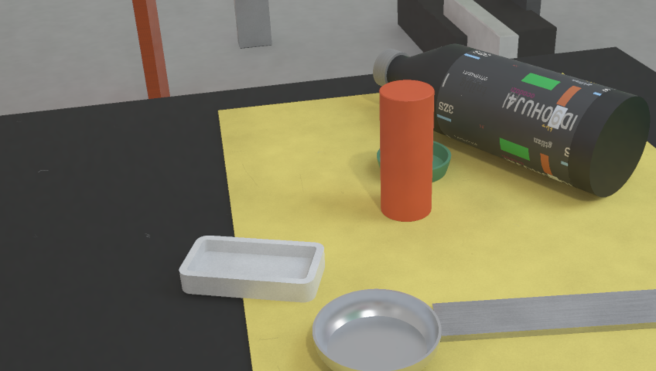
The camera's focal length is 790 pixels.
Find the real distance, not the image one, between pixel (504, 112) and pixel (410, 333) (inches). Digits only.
7
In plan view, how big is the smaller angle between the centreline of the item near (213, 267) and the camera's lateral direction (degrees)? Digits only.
10
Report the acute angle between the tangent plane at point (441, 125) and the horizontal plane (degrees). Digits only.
65
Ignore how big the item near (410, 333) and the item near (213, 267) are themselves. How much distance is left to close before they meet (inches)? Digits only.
1
